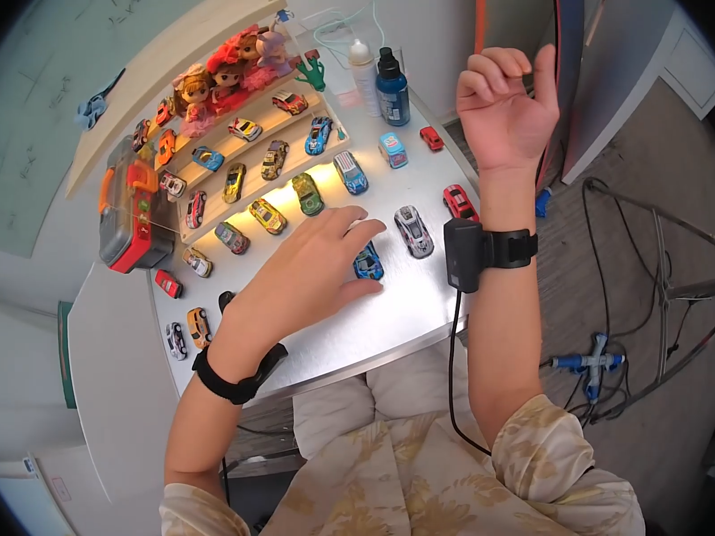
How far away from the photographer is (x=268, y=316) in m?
0.215

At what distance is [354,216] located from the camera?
0.959 feet

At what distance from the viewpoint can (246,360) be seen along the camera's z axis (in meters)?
0.215

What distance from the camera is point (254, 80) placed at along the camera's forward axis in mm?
301

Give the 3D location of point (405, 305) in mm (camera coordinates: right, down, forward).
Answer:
(59, 46, 329)

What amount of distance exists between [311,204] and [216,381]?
246 millimetres

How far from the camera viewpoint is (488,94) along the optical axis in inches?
7.20

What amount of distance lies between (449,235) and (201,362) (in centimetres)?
25.9

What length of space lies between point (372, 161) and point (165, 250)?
38.1cm

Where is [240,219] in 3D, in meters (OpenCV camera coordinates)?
(-0.183, -0.076, 0.398)

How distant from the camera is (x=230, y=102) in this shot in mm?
316

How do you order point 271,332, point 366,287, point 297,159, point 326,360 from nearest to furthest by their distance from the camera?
point 271,332 < point 366,287 < point 326,360 < point 297,159

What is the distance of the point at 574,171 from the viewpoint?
820 millimetres

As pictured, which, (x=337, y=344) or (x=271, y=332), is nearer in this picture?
(x=271, y=332)

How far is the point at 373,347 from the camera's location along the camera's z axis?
32.6 cm

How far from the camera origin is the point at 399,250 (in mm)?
340

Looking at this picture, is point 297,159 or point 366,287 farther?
point 297,159

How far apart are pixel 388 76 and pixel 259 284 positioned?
28.5 cm

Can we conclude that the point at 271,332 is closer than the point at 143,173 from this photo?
Yes

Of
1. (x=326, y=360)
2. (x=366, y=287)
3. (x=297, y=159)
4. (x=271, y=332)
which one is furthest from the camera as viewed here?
(x=297, y=159)

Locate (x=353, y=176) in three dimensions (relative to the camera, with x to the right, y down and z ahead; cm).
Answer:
(-0.5, -11.9, 34.4)

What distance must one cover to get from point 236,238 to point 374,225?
0.698 ft

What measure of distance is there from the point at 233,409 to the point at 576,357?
1.215 m
